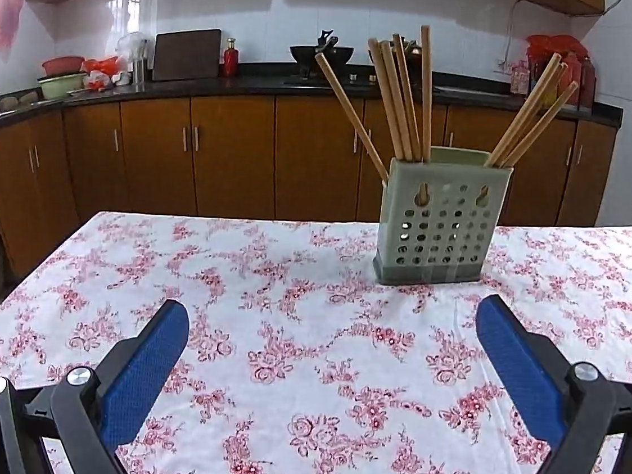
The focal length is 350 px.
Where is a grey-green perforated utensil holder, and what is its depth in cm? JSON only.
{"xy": [438, 240], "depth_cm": 36.1}
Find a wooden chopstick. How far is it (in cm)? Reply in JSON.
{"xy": [569, 90], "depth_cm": 27.1}
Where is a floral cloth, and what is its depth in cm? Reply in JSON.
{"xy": [329, 410], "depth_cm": 22.1}
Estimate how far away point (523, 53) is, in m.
1.893
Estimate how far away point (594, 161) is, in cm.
158.0
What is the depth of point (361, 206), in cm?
162.2
